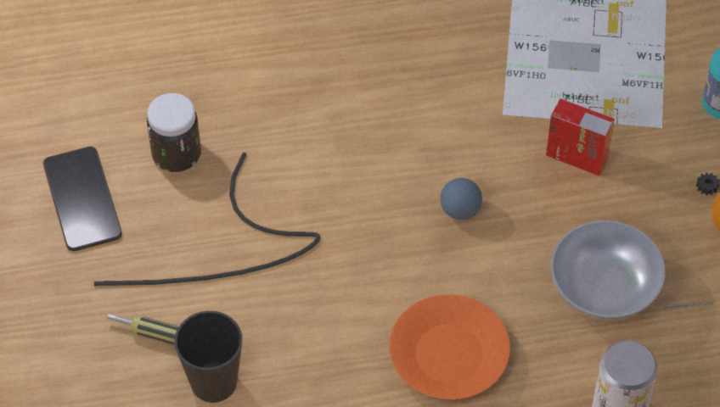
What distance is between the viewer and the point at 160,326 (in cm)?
255.5

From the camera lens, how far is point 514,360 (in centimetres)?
255.3

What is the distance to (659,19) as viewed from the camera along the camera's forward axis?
9.332 feet

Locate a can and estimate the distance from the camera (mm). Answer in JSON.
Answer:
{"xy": [626, 376], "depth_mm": 2402}

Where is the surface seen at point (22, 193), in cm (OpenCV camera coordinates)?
(-43.5, -1.3, 269.1)

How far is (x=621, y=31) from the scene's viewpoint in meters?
2.83

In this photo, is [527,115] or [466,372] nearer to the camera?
[466,372]

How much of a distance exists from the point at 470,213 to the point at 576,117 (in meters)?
0.18

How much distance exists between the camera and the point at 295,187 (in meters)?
2.69

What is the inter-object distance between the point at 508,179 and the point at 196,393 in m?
0.50

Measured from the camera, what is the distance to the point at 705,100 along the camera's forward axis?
2746 mm

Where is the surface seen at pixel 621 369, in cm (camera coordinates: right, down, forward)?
(30.2, 19.1, 240.7)

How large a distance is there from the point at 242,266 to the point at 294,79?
0.30 metres

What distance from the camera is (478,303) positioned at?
8.440ft

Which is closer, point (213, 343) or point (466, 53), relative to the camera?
point (213, 343)

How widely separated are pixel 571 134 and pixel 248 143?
1.387 feet

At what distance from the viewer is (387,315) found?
258.9 centimetres

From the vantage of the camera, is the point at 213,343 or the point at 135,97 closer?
the point at 213,343
